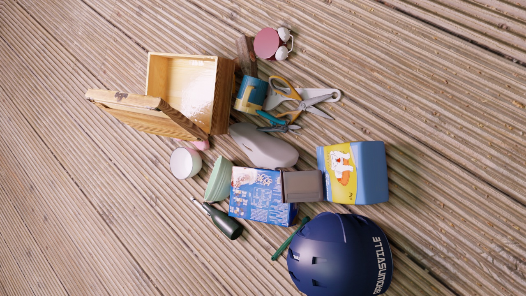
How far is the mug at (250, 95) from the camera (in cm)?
111.1
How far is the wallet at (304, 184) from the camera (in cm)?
103.3
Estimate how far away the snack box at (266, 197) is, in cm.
112.2
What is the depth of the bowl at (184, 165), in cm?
132.2
